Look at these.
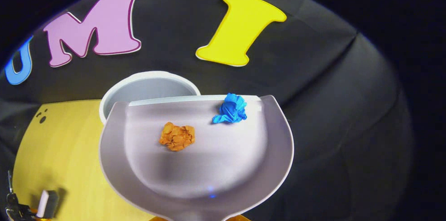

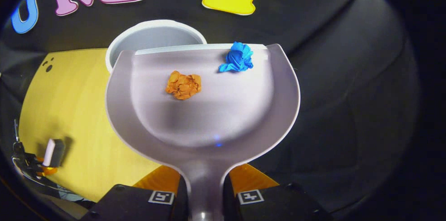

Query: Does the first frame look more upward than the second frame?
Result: yes
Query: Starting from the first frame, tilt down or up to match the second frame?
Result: down
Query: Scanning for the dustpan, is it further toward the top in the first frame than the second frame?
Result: no
